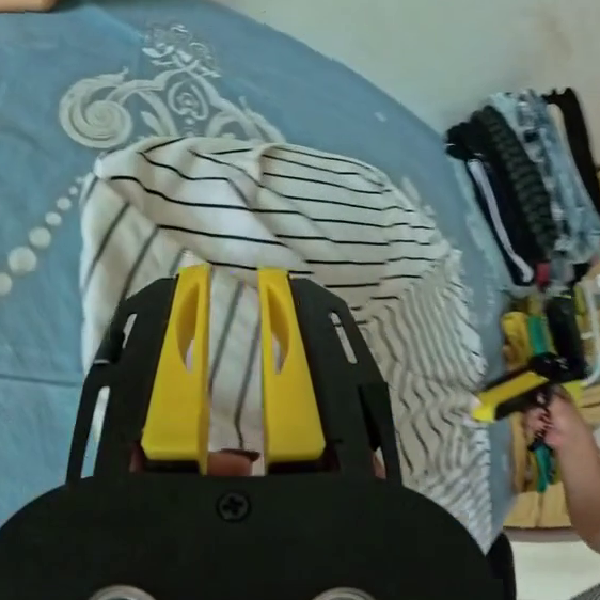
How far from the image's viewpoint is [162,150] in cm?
20.9

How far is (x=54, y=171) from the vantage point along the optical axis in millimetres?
163

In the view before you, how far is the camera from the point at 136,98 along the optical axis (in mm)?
219

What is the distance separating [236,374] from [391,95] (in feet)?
2.494

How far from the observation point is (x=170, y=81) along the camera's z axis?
9.79 inches

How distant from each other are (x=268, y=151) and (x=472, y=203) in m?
0.677

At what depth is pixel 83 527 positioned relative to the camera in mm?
36

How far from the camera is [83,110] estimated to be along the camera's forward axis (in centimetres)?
18.4

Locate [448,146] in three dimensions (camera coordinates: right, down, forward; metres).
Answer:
(0.453, -0.426, 0.765)

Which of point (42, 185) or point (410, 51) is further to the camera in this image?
point (410, 51)

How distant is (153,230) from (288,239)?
0.450ft

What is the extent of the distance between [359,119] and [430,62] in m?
0.345

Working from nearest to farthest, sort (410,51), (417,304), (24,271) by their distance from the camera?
(24,271) < (417,304) < (410,51)

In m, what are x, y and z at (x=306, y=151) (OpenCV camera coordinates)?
(0.014, -0.177, 0.337)

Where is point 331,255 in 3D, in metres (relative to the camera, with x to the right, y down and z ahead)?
(0.034, -0.046, 0.317)

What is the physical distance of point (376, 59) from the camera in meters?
0.538

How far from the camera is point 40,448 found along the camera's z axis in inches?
4.88

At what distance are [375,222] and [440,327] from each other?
0.180 metres

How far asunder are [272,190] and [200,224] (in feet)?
0.309

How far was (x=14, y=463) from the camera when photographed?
0.110m

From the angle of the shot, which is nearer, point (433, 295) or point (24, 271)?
point (24, 271)

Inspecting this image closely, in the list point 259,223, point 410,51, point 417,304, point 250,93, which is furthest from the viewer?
point 410,51

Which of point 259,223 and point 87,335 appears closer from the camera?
point 87,335
